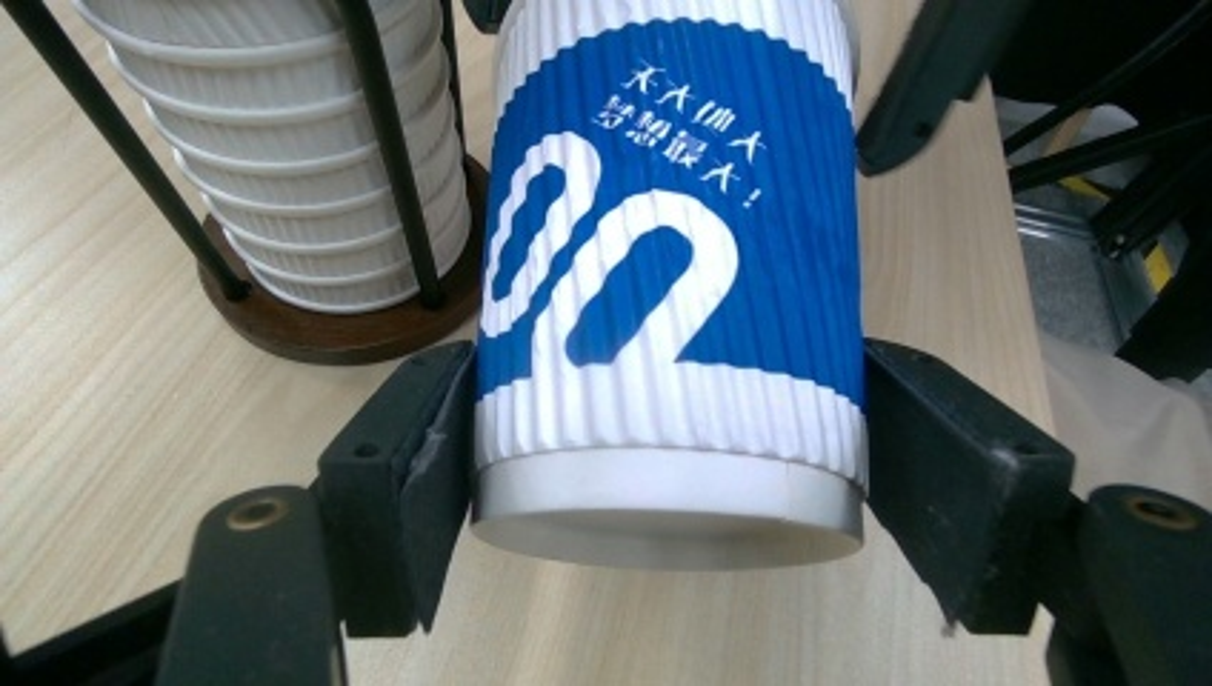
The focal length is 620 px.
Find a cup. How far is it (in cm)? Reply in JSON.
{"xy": [670, 430], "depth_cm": 6.5}
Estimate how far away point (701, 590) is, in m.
0.175
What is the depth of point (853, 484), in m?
0.072
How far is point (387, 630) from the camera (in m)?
0.071
